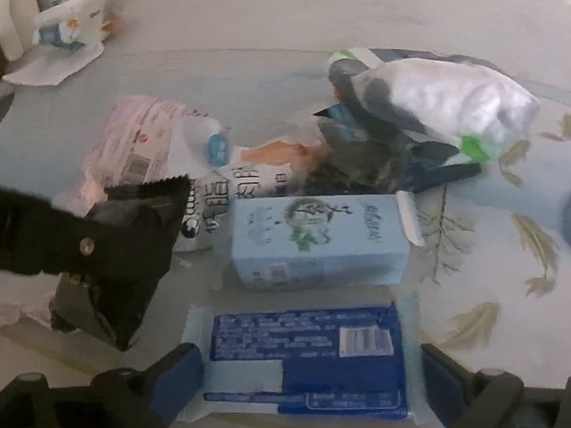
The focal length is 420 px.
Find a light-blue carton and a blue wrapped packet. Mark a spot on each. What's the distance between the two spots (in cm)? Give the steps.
Light-blue carton: pixel (317, 241), depth: about 16.5 cm
Blue wrapped packet: pixel (306, 360), depth: about 12.9 cm
Difference across the image: about 3.8 cm
Depth difference = 16.5 - 12.9 = 3.6 cm
Straight-line distance = sqrt(difference across the image^2 + depth difference^2) = sqrt(3.8^2 + 3.6^2) = 5.2 cm
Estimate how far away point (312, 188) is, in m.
0.193
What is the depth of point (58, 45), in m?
0.359
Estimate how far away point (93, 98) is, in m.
0.315
